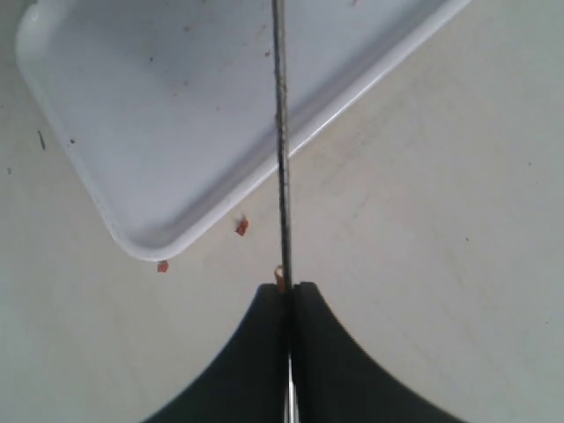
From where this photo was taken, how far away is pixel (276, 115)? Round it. 23cm.
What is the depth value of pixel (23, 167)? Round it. Its depth is about 29cm.
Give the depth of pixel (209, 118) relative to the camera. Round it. Maybe 24cm.
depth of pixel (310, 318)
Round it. The camera is 9cm from pixel (310, 318).
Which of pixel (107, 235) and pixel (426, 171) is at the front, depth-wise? Pixel (426, 171) is in front.
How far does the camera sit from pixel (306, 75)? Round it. It's roughly 22cm from the lens.
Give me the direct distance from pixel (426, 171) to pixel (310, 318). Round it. Around 13cm, point to point.
